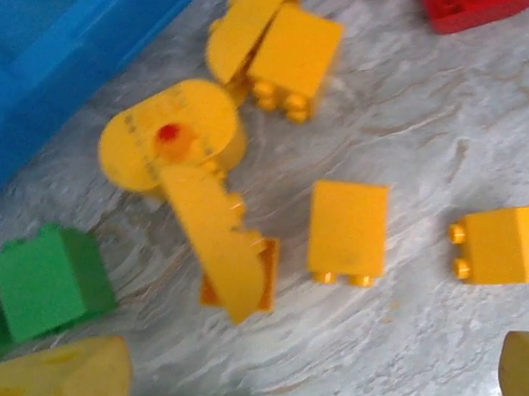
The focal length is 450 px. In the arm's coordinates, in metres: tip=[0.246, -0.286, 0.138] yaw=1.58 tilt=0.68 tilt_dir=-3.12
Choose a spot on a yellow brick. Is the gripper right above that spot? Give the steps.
Yellow brick: at (292, 63)
Where the gripper would land: (317, 326)
Offset right in the picture ≈ -0.010 m
Offset up in the picture ≈ 0.114 m
Picture right, in the arm's axes = (cos(yaw), sin(yaw)) = (cos(1.58), sin(1.58)) = (-0.009, 1.000)
Picture up, in the arm's axes = (-sin(yaw), cos(yaw)) = (-1.000, -0.009)
Move = offset right × picture right + offset up × picture up = -0.010 × (-0.009, 1.000) + 0.114 × (-1.000, -0.009) = (-0.114, -0.011) m
Goal = tip + move = (0.246, -0.286) + (-0.114, -0.011) = (0.132, -0.297) m
Length of the move = √((-0.114)² + (-0.011)²) = 0.115 m
Lined up (within 0.02 m)? 0.115 ≥ 0.02, so no
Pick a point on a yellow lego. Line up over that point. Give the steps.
Yellow lego: at (505, 243)
Where the gripper would land: (317, 326)
Offset right in the picture ≈ 0.080 m
Offset up in the picture ≈ 0.034 m
Picture right, in the arm's axes = (cos(yaw), sin(yaw)) = (cos(1.58), sin(1.58)) = (-0.009, 1.000)
Picture up, in the arm's axes = (-sin(yaw), cos(yaw)) = (-1.000, -0.009)
Move = offset right × picture right + offset up × picture up = 0.080 × (-0.009, 1.000) + 0.034 × (-1.000, -0.009) = (-0.035, 0.080) m
Goal = tip + move = (0.246, -0.286) + (-0.035, 0.080) = (0.211, -0.206) m
Length of the move = √((-0.035)² + 0.080²) = 0.087 m
Lined up already (within 0.02 m)? 0.087 ≥ 0.02, so no
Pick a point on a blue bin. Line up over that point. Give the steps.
Blue bin: at (31, 56)
Where the gripper would land: (317, 326)
Offset right in the picture ≈ -0.111 m
Offset up in the picture ≈ 0.105 m
Picture right, in the arm's axes = (cos(yaw), sin(yaw)) = (cos(1.58), sin(1.58)) = (-0.009, 1.000)
Picture up, in the arm's axes = (-sin(yaw), cos(yaw)) = (-1.000, -0.009)
Move = offset right × picture right + offset up × picture up = -0.111 × (-0.009, 1.000) + 0.105 × (-1.000, -0.009) = (-0.104, -0.112) m
Goal = tip + move = (0.246, -0.286) + (-0.104, -0.112) = (0.142, -0.398) m
Length of the move = √((-0.104)² + (-0.112)²) = 0.153 m
Lined up already (within 0.02 m)? 0.153 ≥ 0.02, so no
